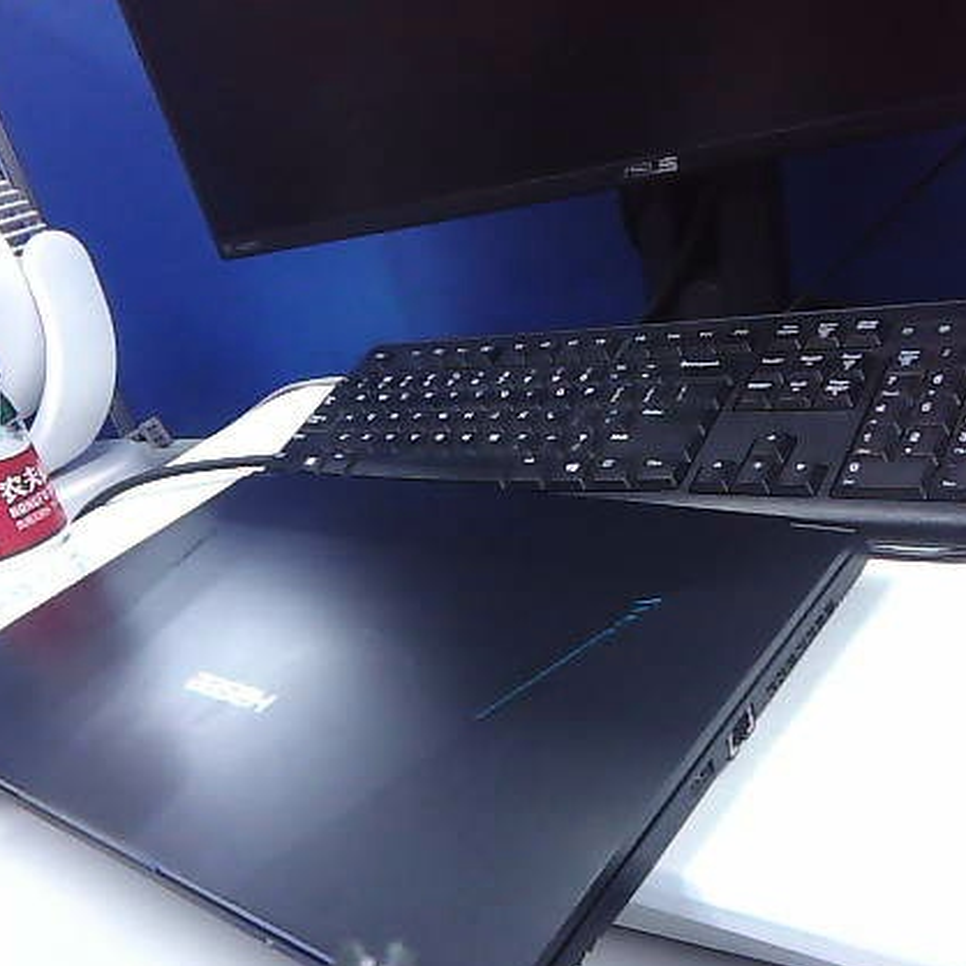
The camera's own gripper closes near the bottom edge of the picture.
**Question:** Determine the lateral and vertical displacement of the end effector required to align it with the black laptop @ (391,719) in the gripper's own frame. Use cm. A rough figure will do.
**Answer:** 2 centimetres left and 16 centimetres down

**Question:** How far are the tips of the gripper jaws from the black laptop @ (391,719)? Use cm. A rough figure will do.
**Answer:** Roughly 27 centimetres

